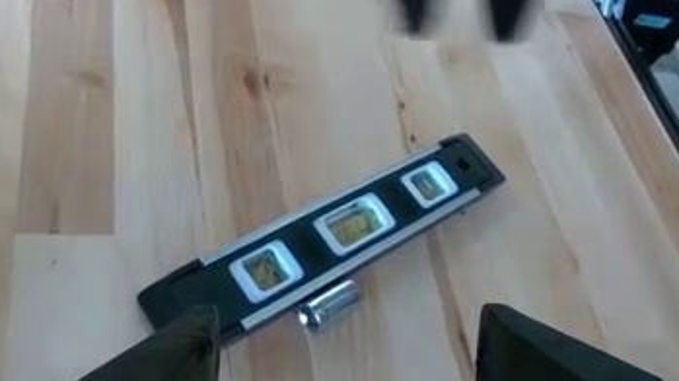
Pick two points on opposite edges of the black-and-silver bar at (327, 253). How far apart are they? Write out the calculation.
Actual span ≈ 4.2 cm
Endpoints: (305, 207), (341, 280)
Span in pixels = √((341 − 305)² + (280 − 207)²) = 81 px
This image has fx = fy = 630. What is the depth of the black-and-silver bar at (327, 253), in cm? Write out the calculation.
Depth = focal length × actual span / span in pixels = 630 × 4.2 / 81 = 32.7 cm
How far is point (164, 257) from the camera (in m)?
0.300
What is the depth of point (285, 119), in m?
0.368
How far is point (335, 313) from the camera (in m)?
0.303
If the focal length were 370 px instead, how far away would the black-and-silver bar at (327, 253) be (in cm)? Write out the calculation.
Depth = focal length × actual span / span in pixels = 370 × 4.2 / 81 = 19.2 cm
